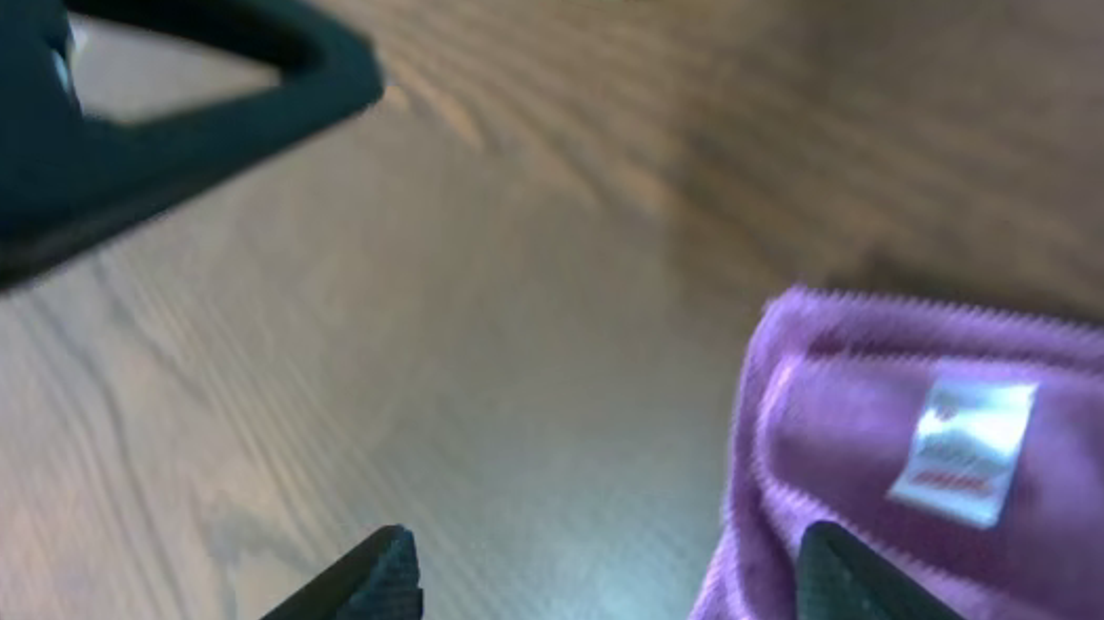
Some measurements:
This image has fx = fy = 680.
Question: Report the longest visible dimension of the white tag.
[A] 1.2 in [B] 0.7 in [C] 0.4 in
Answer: [A]

